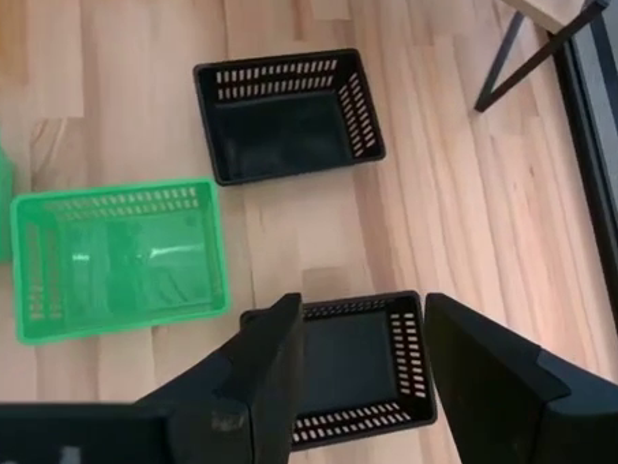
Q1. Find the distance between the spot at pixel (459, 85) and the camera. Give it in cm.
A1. 49.5cm

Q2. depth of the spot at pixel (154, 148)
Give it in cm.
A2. 42.2cm

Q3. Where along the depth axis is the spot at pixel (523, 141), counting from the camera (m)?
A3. 0.497m

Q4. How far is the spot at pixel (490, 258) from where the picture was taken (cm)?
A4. 46.1cm

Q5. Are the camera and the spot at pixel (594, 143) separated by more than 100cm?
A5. nope

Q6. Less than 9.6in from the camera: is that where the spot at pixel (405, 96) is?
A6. nope

